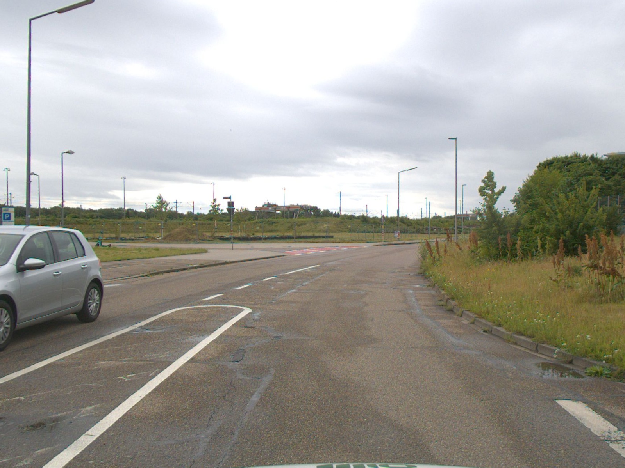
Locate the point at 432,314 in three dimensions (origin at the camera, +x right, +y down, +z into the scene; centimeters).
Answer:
(217, 138, 1134)

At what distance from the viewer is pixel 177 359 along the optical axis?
7030mm

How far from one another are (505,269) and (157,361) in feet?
42.4

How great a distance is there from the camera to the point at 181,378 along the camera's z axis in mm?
6251

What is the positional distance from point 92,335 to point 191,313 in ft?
7.59

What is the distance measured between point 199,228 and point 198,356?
214 feet

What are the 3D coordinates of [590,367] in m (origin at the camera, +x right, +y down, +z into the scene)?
(3.11, 1.42, 6.95)

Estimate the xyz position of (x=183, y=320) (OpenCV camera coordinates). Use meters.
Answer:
(-2.04, 1.31, 10.05)

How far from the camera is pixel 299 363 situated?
7019mm

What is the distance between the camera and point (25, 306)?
8.22 metres

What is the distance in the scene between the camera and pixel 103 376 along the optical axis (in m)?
6.28

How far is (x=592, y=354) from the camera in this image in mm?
7189

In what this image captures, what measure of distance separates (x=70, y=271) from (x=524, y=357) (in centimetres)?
646

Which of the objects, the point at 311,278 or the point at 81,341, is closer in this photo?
the point at 81,341

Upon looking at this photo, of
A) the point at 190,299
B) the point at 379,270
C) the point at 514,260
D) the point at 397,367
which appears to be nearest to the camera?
the point at 397,367

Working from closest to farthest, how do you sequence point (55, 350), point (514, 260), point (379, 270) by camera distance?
point (55, 350) < point (514, 260) < point (379, 270)

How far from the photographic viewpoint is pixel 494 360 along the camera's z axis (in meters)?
7.23

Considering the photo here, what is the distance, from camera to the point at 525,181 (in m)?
76.1

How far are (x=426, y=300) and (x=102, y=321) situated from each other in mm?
6951

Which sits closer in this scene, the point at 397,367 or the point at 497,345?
the point at 397,367

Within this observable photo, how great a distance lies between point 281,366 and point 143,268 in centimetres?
1543

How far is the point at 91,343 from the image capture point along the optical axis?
316 inches

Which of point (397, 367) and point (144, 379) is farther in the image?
point (397, 367)
